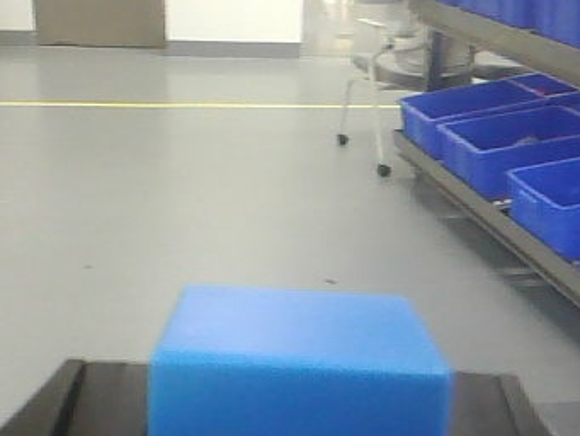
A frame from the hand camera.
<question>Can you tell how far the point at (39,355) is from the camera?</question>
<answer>1.98 m</answer>
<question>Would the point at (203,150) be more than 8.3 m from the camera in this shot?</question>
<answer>No</answer>
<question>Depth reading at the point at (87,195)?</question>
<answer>3.00 m</answer>
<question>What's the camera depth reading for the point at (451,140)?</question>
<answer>2.71 m</answer>
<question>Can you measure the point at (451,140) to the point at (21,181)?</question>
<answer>1.55 m</answer>
